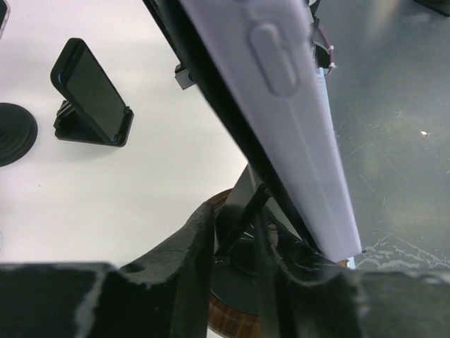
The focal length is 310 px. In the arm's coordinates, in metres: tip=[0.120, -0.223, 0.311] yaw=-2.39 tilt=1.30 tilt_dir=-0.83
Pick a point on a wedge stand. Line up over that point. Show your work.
Wedge stand: at (89, 92)
Going straight down, the gripper lands at: (227, 270)
Offset right in the image ≈ -0.184 m
Offset up in the image ≈ 0.213 m
Image right, in the arm's axes = (cos(yaw), sin(yaw)) = (cos(-2.39), sin(-2.39)) = (-0.731, -0.683)
Image up, in the arm's axes = (-sin(yaw), cos(yaw)) = (0.683, -0.731)
Move = offset right · image right + offset up · image up = -0.184 · (-0.731, -0.683) + 0.213 · (0.683, -0.731) = (0.280, -0.030) m
Goal = tip + move = (0.120, -0.223) + (0.280, -0.030) = (0.400, -0.253) m
Distance to move = √(0.280² + (-0.030)²) = 0.282 m
Lined up before the move (within 0.02 m)? 0.282 ≥ 0.02, so no
